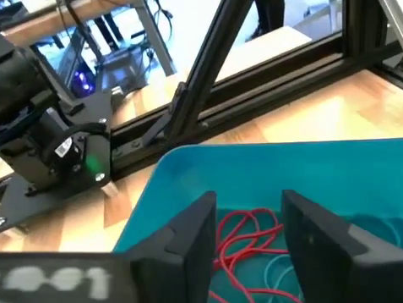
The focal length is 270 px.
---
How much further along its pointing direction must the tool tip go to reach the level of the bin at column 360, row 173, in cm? Approx. 5.6 cm
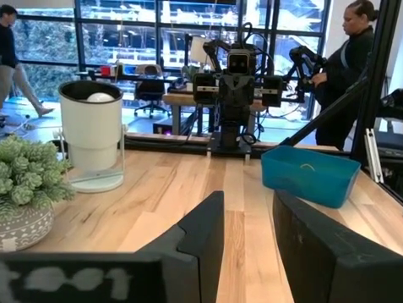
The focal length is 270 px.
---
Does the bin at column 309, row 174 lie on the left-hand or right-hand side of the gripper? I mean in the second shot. Right
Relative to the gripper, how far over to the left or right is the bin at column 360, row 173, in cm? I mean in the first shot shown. Right by 7.1 cm
